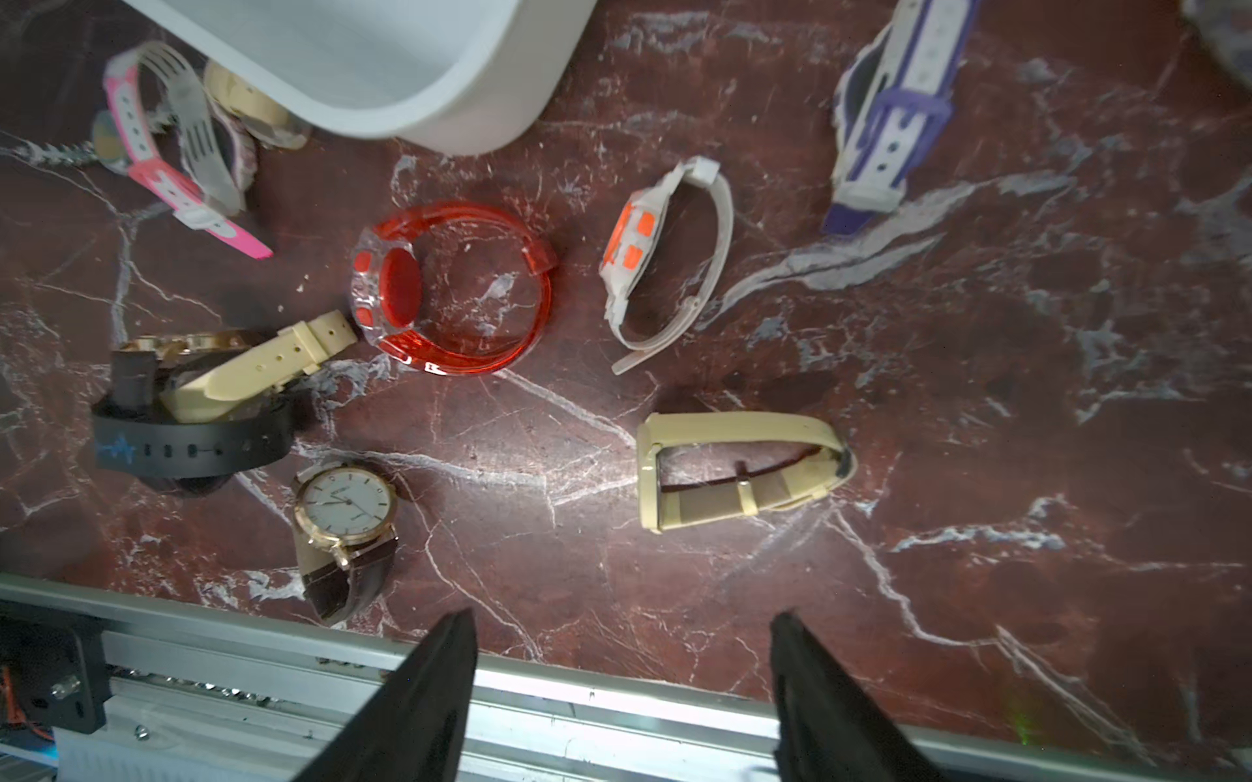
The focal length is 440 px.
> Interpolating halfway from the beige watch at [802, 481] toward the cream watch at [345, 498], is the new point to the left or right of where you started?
left
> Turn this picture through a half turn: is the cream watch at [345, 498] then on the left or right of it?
right
